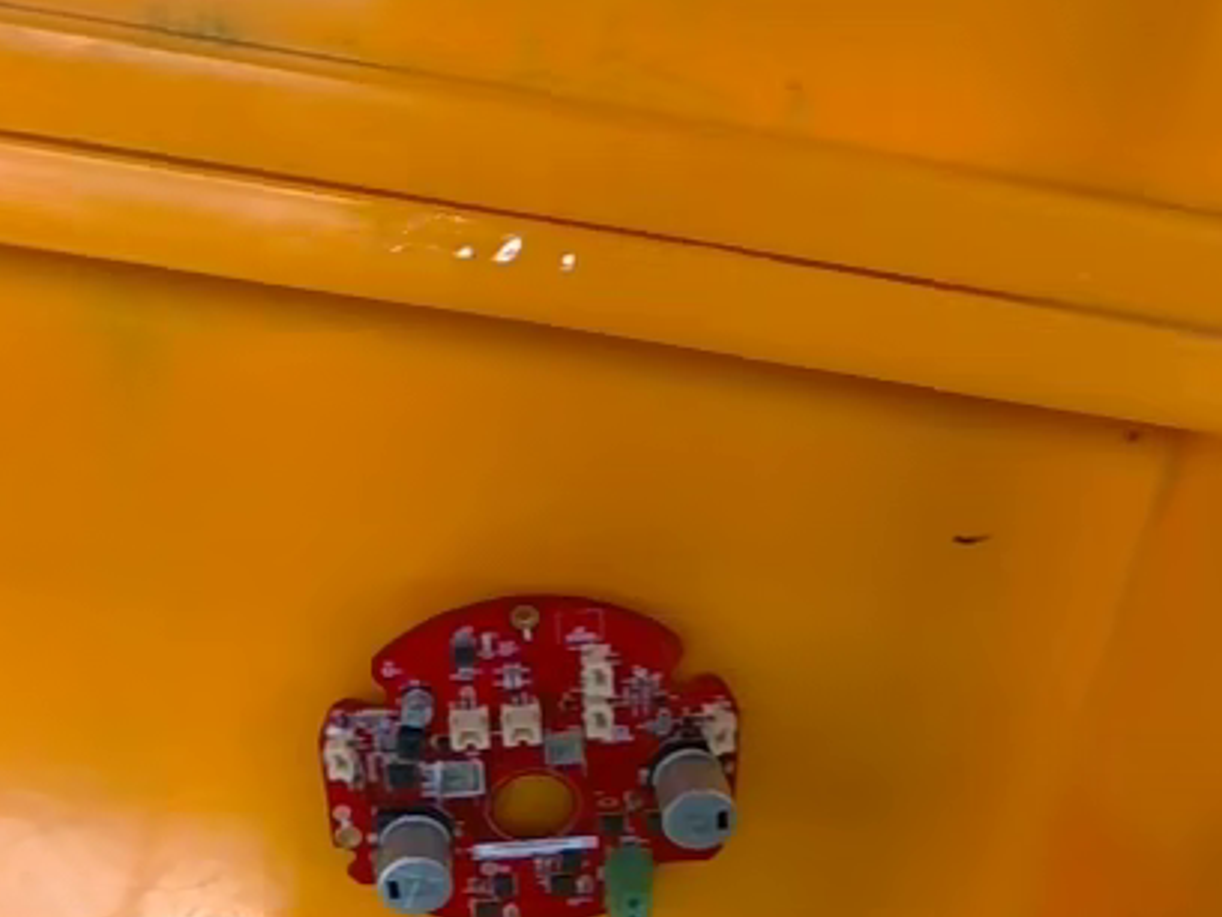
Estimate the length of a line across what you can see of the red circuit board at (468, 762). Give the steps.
True span ≈ 9.0 cm
Edges: (324, 762), (735, 762)
Span in pixels = 735 - 324 = 411 px
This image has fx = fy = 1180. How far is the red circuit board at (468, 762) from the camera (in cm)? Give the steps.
Distance = focal length * true span / span in pixels = 1180 * 9.0 / 411 = 25.8 cm
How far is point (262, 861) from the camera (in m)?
0.28
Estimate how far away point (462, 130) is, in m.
0.17
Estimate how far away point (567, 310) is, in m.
0.18
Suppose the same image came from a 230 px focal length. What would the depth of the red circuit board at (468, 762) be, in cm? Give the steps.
Distance = focal length * true span / span in pixels = 230 * 9.0 / 411 = 5.0 cm
